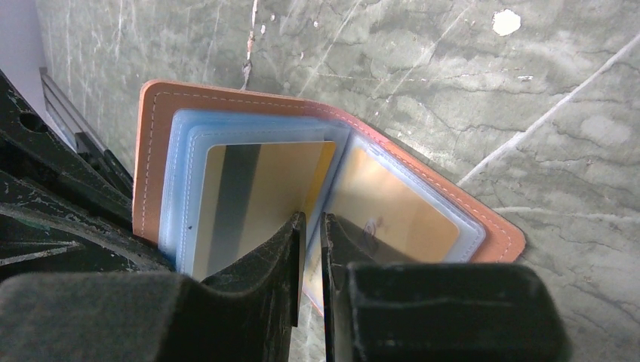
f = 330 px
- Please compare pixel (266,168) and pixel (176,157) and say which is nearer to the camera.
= pixel (176,157)
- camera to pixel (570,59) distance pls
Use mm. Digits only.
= 87
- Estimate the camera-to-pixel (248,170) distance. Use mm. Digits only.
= 119
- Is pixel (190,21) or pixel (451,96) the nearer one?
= pixel (451,96)
